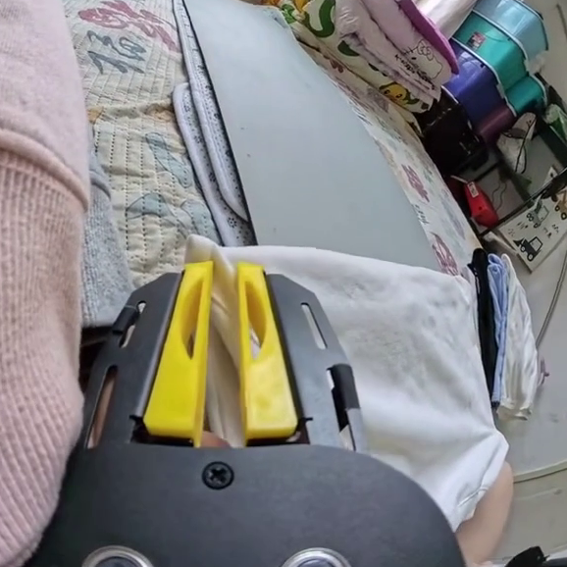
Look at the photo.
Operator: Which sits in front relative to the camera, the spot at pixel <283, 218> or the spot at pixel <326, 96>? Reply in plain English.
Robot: The spot at pixel <283, 218> is in front.
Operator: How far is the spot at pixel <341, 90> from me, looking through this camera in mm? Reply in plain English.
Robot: That's 837 mm.
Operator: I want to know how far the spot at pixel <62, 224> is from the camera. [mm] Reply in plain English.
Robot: About 56 mm from the camera.
